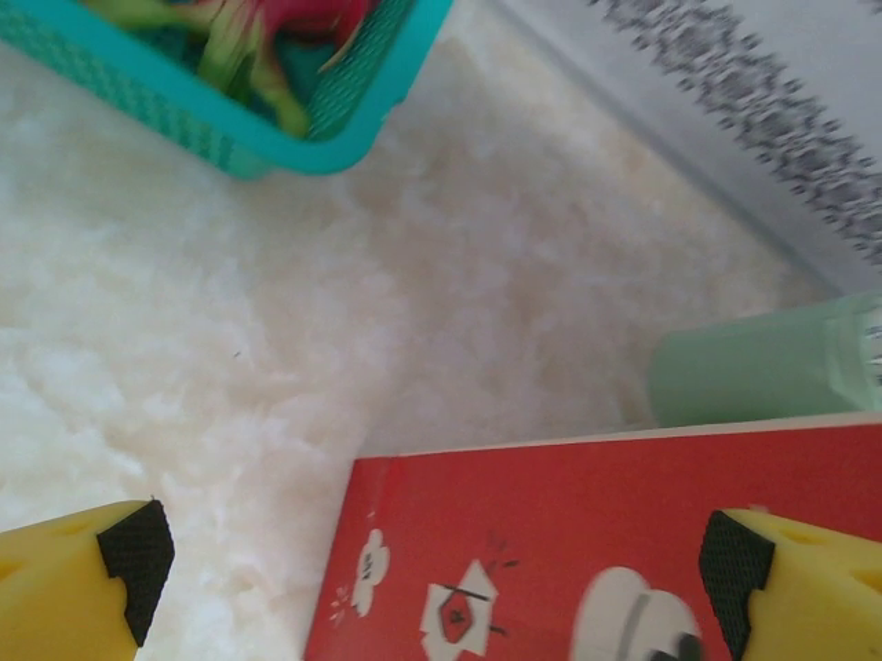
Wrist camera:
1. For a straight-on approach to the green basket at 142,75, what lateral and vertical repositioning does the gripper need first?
Left 10.8 cm, up 7.1 cm
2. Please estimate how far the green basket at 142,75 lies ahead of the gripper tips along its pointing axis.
14.8 cm
